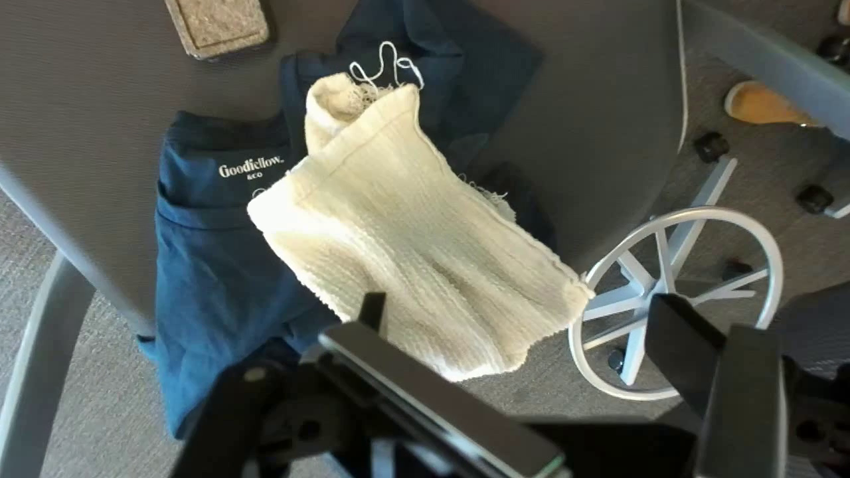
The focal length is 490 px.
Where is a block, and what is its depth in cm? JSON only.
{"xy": [219, 26], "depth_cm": 27.9}
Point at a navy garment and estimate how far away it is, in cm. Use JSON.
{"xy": [226, 265], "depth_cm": 31.5}
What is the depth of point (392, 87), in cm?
30.6
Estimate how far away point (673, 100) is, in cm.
35.4
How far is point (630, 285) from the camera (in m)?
1.20
